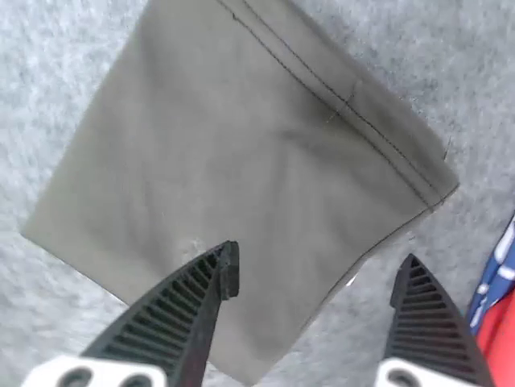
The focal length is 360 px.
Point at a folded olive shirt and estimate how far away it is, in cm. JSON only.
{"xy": [241, 185], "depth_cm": 20.3}
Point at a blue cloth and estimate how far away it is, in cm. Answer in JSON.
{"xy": [502, 267], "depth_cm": 20.4}
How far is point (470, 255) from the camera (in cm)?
20.9
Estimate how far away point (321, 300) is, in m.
0.222
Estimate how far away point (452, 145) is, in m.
0.193
